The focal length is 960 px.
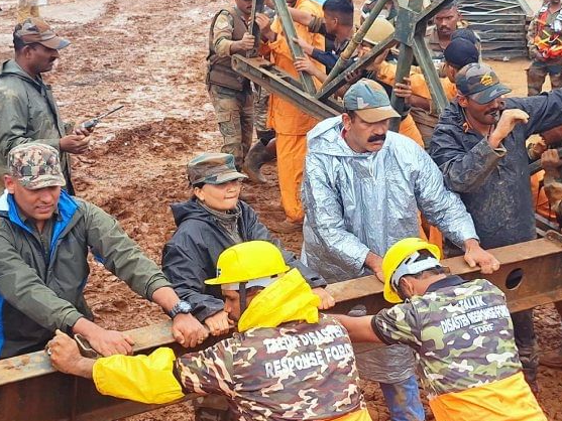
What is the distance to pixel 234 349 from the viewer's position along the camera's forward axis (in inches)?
131

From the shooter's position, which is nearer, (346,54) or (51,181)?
(51,181)

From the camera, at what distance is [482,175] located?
4.63 m

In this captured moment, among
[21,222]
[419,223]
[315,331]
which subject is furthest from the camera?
[419,223]

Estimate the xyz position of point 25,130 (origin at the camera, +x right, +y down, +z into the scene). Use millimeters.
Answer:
(-1365, -437, 5307)

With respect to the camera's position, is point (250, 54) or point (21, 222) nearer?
point (21, 222)

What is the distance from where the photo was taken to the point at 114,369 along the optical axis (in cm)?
344

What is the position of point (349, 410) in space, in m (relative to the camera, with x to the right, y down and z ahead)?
(0.25, 0.71, 3.42)

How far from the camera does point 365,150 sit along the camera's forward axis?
15.3 ft

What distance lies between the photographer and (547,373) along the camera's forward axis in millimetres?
5788

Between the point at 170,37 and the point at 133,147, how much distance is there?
4.68 meters

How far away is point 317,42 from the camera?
25.5 feet

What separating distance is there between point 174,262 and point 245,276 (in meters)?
0.79

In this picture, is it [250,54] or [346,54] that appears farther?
[250,54]

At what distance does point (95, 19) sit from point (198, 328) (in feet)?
38.2

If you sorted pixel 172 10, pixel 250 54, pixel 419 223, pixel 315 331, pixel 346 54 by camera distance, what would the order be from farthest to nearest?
pixel 172 10
pixel 250 54
pixel 346 54
pixel 419 223
pixel 315 331

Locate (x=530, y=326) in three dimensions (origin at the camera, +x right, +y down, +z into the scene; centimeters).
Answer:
(136, 64, 514)

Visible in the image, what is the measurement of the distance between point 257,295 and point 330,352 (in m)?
0.32

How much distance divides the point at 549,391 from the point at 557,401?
11cm

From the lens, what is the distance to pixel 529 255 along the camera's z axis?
457 cm

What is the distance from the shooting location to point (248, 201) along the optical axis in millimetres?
8210

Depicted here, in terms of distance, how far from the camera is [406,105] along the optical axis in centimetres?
635

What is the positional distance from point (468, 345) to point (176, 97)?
7626mm
